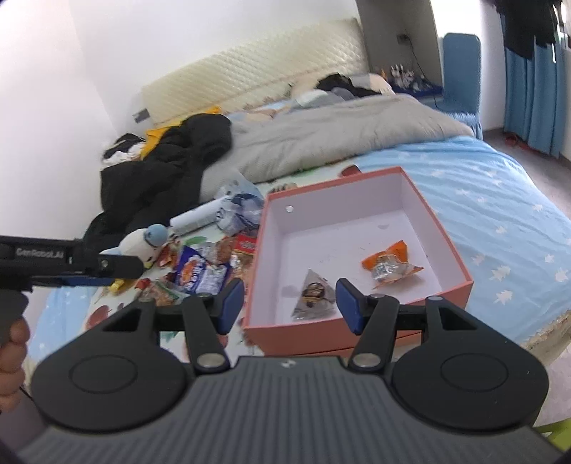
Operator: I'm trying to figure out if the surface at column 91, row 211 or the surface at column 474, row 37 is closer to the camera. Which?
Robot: Going with the surface at column 474, row 37.
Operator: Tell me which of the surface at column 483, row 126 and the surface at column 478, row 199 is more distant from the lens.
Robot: The surface at column 483, row 126, it's more distant.
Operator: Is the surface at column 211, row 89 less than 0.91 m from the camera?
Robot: no
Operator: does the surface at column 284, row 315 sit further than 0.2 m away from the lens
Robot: yes
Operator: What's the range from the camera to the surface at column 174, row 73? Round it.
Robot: Its depth is about 1.7 m.
